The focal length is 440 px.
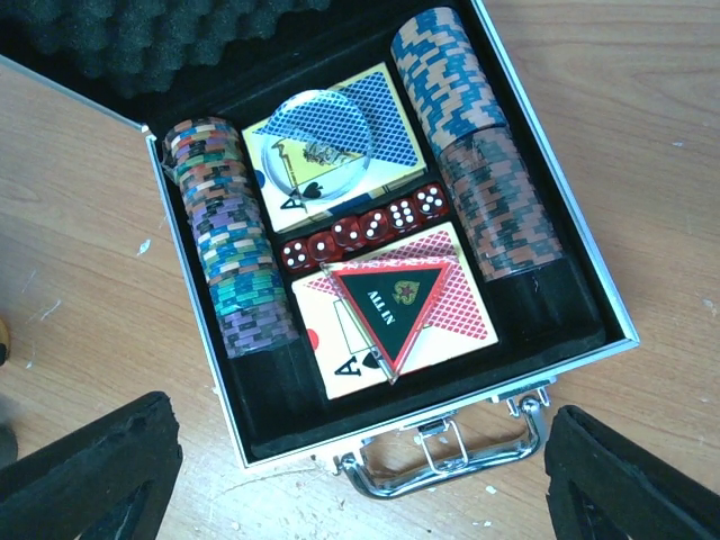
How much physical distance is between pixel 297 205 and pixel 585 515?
0.196 metres

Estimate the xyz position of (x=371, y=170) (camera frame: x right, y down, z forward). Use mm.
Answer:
(6, -52, 234)

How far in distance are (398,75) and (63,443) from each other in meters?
0.227

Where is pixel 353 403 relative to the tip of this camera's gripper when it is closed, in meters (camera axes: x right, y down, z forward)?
(-0.004, 0.037, 0.131)

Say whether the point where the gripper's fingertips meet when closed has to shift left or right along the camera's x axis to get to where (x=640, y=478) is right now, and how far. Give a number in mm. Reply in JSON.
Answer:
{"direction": "right", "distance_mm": 40}

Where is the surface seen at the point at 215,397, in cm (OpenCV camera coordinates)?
(-8.9, 8.0, 27.2)

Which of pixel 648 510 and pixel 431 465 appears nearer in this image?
pixel 648 510

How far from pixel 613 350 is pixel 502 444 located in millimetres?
75

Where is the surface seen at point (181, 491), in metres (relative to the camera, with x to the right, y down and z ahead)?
(-0.110, 0.139, 0.271)

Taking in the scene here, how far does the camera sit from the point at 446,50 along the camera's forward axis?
0.216 m

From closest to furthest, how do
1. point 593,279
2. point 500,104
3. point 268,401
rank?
point 593,279, point 500,104, point 268,401

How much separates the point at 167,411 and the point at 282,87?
0.655 ft

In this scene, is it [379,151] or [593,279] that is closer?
[593,279]

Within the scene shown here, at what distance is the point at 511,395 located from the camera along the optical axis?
20.4cm

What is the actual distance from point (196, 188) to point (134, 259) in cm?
9.3

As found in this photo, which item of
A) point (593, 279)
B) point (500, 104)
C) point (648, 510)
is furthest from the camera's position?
point (500, 104)

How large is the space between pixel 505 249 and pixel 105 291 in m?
0.261

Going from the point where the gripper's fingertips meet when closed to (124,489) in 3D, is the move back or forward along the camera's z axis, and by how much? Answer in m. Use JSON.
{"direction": "back", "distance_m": 0.019}

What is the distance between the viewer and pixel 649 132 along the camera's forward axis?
231mm

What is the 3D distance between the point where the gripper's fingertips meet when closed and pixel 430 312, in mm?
128

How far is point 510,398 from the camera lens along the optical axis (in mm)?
207

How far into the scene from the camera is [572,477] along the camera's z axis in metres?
0.083

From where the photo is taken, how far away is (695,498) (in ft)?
0.188

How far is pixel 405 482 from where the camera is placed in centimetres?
23.4

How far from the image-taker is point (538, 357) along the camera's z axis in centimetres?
19.8

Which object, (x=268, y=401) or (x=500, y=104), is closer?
(x=500, y=104)

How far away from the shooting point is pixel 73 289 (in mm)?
304
